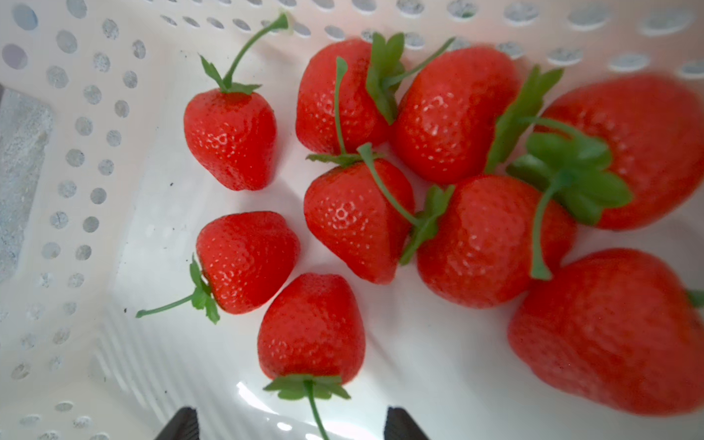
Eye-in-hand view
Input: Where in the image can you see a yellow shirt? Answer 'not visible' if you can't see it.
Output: not visible
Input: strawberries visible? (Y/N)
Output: Y
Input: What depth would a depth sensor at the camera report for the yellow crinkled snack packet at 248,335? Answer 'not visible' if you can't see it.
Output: not visible
